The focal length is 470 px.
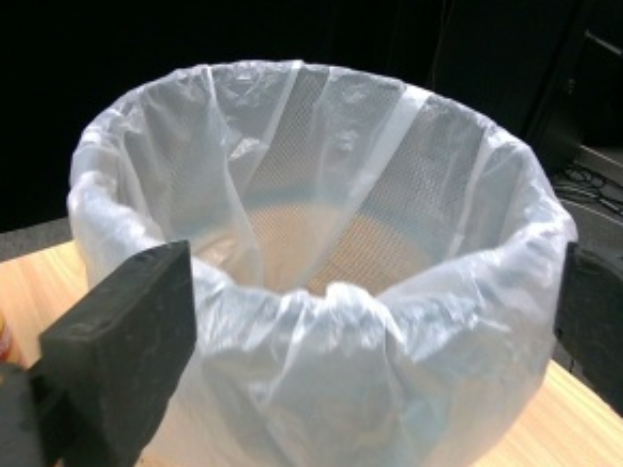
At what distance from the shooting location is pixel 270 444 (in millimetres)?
162

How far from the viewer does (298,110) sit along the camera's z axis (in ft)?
1.101

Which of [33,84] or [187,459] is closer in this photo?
[187,459]

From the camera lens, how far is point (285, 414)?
15.3cm

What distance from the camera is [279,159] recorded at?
1.144 feet

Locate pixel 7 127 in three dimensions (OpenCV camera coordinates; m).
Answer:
(-0.731, -0.256, 1.148)

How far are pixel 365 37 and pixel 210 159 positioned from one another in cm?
133.8

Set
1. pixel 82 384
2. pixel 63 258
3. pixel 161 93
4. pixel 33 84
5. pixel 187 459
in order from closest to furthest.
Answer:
pixel 82 384 → pixel 187 459 → pixel 161 93 → pixel 63 258 → pixel 33 84

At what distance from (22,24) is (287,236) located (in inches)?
39.49

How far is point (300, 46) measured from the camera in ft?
4.768

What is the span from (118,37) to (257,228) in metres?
1.015

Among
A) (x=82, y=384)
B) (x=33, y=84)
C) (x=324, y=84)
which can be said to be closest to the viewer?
(x=82, y=384)

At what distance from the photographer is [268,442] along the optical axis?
0.530 feet

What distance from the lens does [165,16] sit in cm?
118.4

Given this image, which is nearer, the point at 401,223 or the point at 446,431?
the point at 446,431

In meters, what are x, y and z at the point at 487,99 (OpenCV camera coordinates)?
(0.566, -0.432, 1.471)

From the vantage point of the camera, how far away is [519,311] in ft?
0.555

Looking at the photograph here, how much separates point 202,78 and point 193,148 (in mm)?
45

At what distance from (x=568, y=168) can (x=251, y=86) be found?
2.095 m

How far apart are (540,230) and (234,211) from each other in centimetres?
21.3

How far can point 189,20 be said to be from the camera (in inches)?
48.07

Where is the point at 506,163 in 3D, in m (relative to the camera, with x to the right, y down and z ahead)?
(0.110, -0.039, 0.257)

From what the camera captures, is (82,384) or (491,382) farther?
(491,382)
